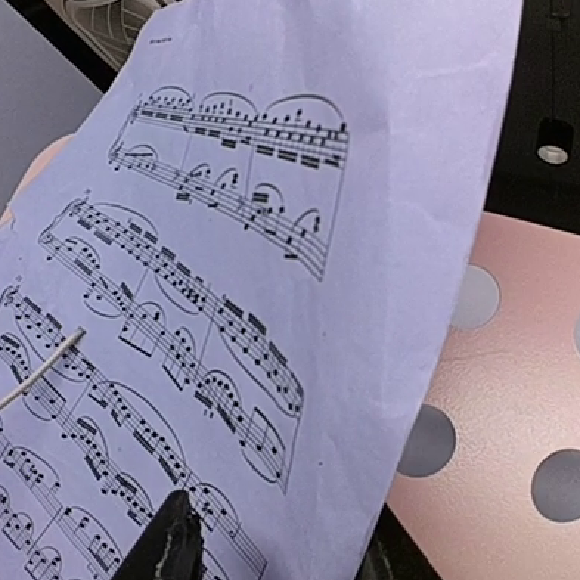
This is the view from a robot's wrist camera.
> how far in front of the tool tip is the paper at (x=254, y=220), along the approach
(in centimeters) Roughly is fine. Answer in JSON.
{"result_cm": 6}
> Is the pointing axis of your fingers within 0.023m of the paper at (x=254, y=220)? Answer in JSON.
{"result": false}
